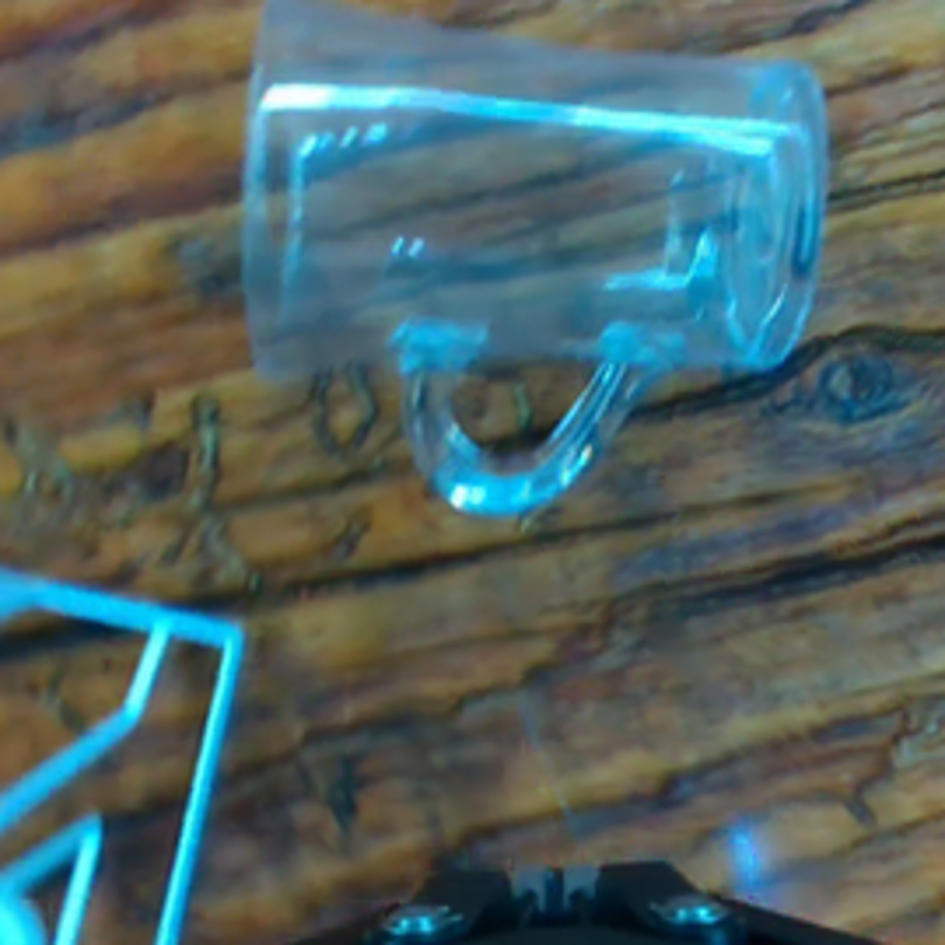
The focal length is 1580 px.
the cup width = 14.9cm
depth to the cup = 41.5cm
